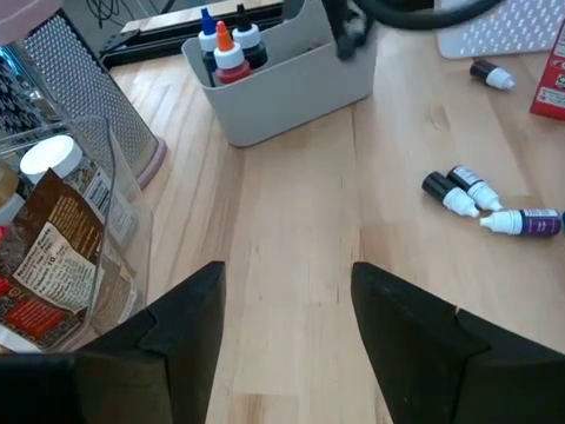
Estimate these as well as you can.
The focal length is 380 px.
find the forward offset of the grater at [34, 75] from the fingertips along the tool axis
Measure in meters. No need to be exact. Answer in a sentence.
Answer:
Ignoring sideways offset, the grater at [34, 75] is ahead of the fingertips along the tool axis by 0.24 m.
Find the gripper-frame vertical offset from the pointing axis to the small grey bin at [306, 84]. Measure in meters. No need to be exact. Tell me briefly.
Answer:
The gripper should go 0.05 m up.
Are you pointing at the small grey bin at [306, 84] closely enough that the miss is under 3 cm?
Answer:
No.
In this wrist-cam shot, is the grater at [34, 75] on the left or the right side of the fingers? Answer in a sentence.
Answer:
For alignment with the grater at [34, 75], the direction of travel is left.
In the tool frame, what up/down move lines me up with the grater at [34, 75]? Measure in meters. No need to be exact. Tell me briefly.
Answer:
Move 0.06 m up.
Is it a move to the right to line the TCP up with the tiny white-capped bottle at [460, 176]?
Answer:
Yes.
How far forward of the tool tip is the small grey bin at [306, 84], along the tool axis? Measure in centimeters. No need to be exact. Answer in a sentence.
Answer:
Along the gripper's pointing direction, the small grey bin at [306, 84] lies ahead of the fingertips by 31 cm.
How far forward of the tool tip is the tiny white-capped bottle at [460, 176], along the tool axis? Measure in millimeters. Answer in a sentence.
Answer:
Looking down the gripper's axis, the fingertips are behind the tiny white-capped bottle at [460, 176] by 196 mm.
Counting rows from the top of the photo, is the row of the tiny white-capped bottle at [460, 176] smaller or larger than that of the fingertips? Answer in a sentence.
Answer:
The row number is smaller for the tiny white-capped bottle at [460, 176].
